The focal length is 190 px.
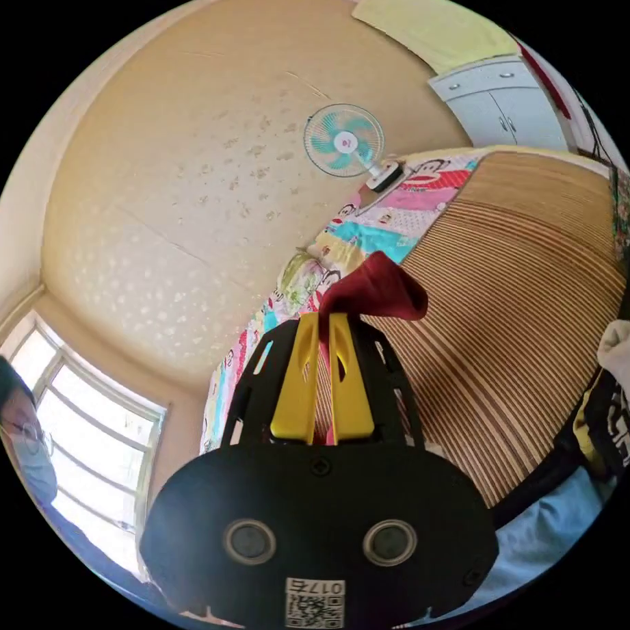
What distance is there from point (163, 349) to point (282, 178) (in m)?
1.843

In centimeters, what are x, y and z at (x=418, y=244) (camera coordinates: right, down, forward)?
(31.9, -21.7, 51.7)

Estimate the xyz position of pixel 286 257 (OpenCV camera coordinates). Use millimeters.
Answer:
(-206, -410, 1331)

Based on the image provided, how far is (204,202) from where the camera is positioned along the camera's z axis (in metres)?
1.027

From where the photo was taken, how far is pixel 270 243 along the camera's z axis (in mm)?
1262

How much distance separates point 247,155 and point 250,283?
2.946ft

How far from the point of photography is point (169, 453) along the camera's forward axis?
3.899ft

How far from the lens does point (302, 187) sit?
1090mm

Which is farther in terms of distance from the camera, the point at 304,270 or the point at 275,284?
the point at 275,284

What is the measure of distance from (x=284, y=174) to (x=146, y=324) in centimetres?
172.3

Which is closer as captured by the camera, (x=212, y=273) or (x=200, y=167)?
(x=200, y=167)

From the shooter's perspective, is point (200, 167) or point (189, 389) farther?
point (189, 389)

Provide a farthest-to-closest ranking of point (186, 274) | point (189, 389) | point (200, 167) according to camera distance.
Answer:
point (189, 389), point (186, 274), point (200, 167)

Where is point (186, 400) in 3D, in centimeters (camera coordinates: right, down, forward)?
(-141.5, 93.1, 171.2)

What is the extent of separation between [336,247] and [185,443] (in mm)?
2138

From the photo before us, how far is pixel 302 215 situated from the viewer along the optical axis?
1.191 meters

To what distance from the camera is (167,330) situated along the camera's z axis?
1.458 m

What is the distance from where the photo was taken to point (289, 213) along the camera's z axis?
1.174m

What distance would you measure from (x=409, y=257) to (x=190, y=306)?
1.581 m

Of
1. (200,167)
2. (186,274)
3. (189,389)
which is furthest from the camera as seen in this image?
(189,389)

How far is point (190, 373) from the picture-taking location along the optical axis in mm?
1736

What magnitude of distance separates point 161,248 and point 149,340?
959 millimetres

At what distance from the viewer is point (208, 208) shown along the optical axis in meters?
1.056
